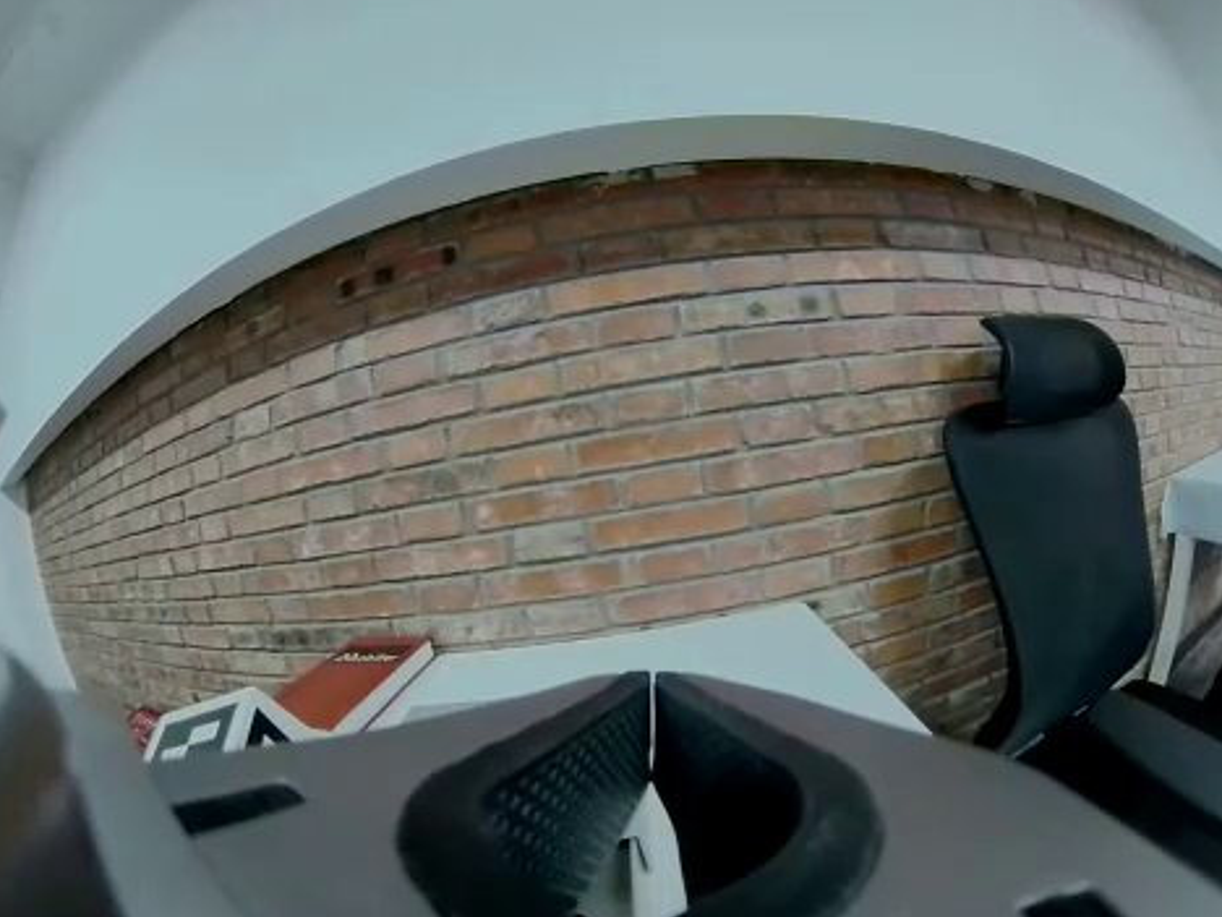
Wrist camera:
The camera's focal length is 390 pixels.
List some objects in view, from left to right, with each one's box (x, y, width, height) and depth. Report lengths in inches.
red book: [274, 637, 159, 97], 15.2 in
white table: [376, 603, 551, 131], 17.8 in

